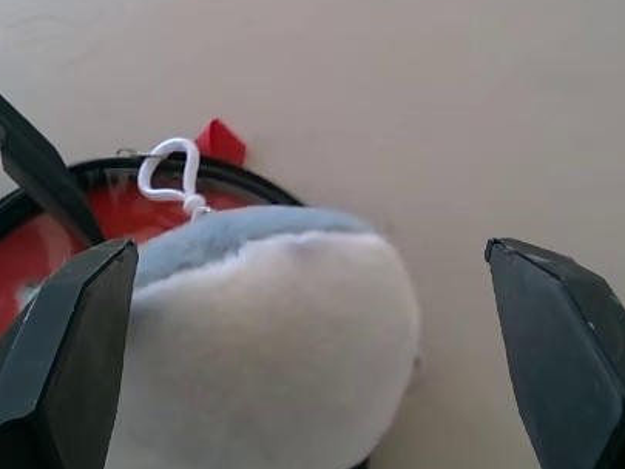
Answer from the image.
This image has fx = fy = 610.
quick q: the spot at pixel (139, 418) under 10 inches from the cam? Yes
distance camera the spot at pixel (167, 403)
Tell me briefly. I'd estimate 4.7 inches.
The spot at pixel (573, 286) — depth? Tell me briefly. Approximately 3.8 inches.
